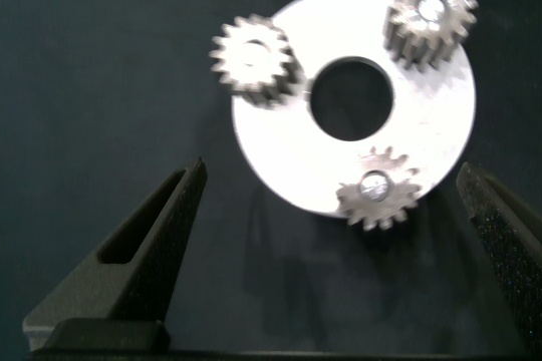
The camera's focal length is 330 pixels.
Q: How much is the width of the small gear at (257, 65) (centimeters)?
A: 4.0 cm.
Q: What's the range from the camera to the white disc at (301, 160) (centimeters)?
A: 18.9 cm.
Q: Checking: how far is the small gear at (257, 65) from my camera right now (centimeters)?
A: 17.1 cm.
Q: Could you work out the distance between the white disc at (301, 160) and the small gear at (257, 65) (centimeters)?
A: 5.7 cm.
